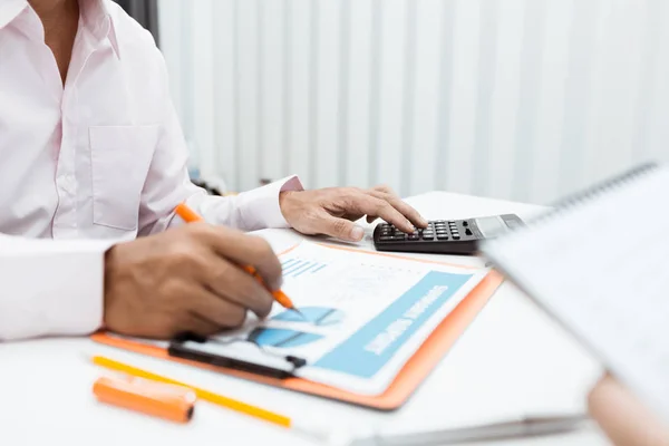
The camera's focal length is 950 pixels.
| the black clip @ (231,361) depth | 22 in |
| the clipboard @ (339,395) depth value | 21 in |
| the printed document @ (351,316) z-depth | 25 in |
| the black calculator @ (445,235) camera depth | 33 in |
